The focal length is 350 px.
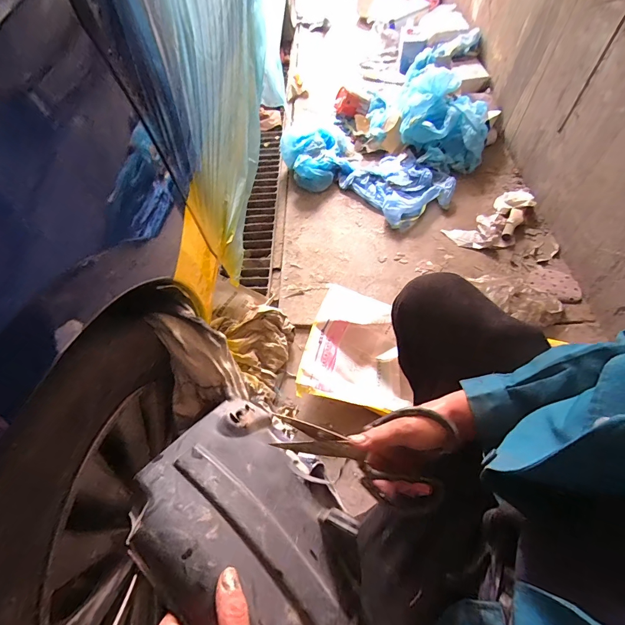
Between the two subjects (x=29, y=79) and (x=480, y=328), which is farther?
(x=480, y=328)

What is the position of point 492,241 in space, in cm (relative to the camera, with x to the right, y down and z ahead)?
(58.9, -23.3, 113.3)

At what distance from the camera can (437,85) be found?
1.314 metres

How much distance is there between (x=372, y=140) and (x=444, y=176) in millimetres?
365

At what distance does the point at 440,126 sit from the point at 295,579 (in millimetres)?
1446

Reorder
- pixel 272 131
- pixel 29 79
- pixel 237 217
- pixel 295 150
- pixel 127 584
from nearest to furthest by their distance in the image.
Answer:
pixel 29 79
pixel 127 584
pixel 237 217
pixel 295 150
pixel 272 131

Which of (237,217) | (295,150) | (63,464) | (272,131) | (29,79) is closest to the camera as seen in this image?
(63,464)

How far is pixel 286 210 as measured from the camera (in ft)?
4.211

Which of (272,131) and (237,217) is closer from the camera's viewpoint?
(237,217)

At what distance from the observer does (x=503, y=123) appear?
1.380 metres

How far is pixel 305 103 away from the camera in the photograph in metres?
1.672

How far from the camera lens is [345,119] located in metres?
1.579

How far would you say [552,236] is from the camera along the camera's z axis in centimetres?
113.5

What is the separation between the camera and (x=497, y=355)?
1.498 feet

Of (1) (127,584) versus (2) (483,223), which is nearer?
(1) (127,584)

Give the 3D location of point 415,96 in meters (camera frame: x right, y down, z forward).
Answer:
(0.399, -0.832, 1.333)

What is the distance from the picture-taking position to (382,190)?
4.313 feet

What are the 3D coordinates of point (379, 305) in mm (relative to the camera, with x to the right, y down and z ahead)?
(195, -20, 1005)

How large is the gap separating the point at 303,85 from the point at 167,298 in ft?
5.635

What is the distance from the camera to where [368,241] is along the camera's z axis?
1208 millimetres

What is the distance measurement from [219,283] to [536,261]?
39.61 inches

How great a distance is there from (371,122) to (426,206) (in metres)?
0.543

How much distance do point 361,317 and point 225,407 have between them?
0.552 metres
